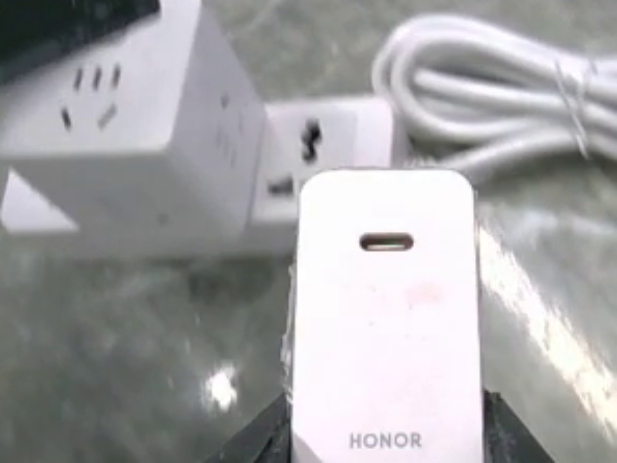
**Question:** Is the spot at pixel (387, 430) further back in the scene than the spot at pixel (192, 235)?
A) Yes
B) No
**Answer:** B) No

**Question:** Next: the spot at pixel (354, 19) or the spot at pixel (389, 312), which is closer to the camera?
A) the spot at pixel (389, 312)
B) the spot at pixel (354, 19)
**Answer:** A) the spot at pixel (389, 312)

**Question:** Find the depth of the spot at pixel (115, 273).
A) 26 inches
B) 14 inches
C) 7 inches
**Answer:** B) 14 inches

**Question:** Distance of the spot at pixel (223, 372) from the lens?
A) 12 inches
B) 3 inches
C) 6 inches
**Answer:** A) 12 inches

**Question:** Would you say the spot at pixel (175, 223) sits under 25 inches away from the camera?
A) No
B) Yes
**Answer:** B) Yes

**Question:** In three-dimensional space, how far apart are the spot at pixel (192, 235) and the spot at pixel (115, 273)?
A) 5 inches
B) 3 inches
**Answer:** B) 3 inches

